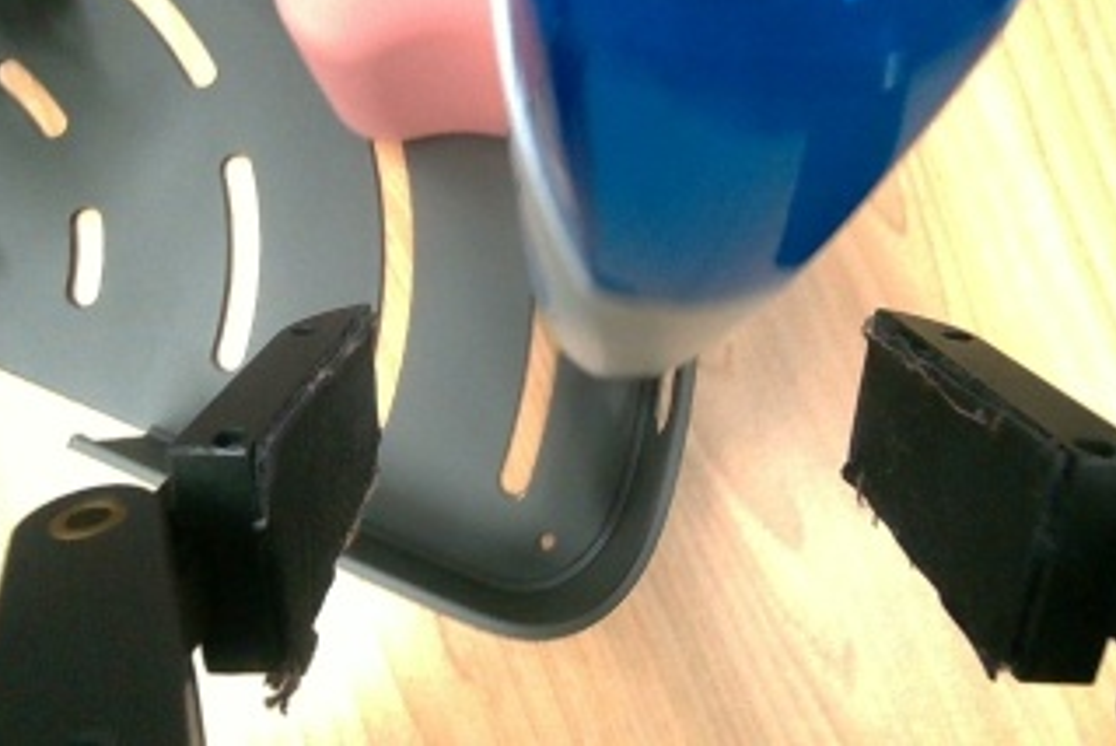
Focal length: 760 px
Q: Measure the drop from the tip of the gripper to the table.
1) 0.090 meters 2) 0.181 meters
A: 1) 0.090 meters
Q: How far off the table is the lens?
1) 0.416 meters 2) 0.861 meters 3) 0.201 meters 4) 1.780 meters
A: 3) 0.201 meters
